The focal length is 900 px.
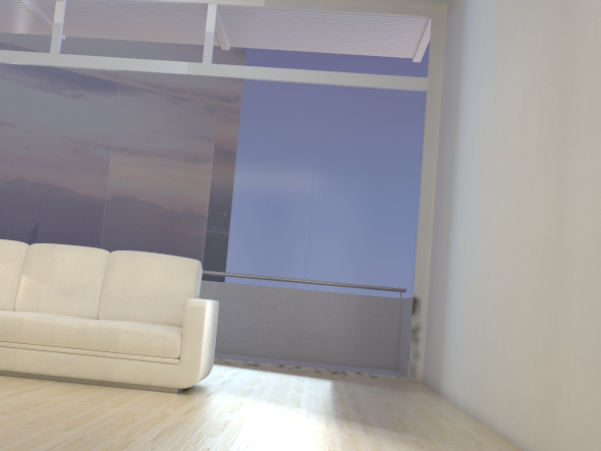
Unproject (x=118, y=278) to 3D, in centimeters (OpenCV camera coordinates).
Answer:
(-123, 36, 603)

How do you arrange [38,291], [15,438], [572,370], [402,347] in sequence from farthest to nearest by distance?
[402,347] > [38,291] > [572,370] > [15,438]

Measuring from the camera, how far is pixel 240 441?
3.78 m

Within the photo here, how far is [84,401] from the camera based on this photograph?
4554 mm

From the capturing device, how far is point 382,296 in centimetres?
855

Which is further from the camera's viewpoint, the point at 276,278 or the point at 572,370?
the point at 276,278

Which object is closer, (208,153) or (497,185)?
(497,185)

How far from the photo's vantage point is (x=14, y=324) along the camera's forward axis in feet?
17.7

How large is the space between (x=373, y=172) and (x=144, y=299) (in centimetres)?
335

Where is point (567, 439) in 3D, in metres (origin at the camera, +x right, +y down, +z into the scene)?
(1.05, 0.84, 3.70)

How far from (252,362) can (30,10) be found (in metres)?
4.50

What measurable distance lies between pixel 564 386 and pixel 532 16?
6.93ft

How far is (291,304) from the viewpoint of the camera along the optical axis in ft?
28.1

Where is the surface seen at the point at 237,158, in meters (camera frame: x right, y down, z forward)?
(-0.61, -0.65, 8.70)

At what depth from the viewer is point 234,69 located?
875 cm

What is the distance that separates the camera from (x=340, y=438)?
13.7ft

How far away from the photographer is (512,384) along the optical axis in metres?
4.74

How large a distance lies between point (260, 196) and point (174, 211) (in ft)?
2.75

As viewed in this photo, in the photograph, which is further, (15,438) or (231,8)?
(231,8)

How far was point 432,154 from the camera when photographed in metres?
8.64

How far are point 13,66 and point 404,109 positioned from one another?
7.39 meters

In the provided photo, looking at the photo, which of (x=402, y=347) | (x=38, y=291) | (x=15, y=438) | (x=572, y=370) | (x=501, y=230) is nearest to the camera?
(x=15, y=438)

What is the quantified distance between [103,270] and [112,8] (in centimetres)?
413
